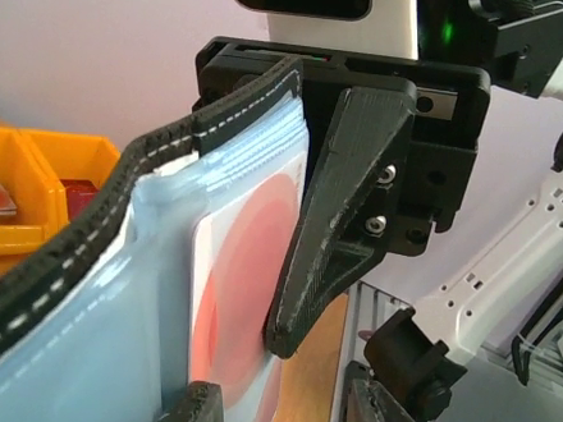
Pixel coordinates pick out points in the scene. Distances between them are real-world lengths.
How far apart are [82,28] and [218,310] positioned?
771 millimetres

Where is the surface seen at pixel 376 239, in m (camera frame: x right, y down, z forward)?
(0.033, 0.010, 0.171)

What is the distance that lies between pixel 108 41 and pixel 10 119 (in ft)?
0.749

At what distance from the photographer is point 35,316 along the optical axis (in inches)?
2.27

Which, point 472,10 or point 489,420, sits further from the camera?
point 489,420

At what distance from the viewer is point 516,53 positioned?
0.235 meters

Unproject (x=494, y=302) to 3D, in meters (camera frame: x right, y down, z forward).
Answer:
(0.189, 0.081, 0.441)

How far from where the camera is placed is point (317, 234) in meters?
0.129

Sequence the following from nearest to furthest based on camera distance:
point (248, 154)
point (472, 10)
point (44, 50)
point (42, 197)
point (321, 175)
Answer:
point (248, 154)
point (321, 175)
point (472, 10)
point (42, 197)
point (44, 50)

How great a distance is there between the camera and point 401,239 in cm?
18.5

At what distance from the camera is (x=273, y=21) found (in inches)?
6.62

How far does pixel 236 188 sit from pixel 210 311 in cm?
2.3

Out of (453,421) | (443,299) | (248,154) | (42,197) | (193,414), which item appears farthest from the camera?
(453,421)

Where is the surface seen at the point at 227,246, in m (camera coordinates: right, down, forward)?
(-0.010, 0.007, 0.093)

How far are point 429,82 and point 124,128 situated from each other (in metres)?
0.699

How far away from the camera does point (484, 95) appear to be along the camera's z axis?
15.9 cm

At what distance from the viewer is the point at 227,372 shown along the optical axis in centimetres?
10.5

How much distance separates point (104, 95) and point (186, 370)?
30.17 inches

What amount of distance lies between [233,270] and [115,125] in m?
0.753

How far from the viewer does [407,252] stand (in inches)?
7.44

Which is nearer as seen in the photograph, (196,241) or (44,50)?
(196,241)

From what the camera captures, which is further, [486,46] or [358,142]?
[486,46]

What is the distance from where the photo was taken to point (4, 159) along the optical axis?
2.020 ft
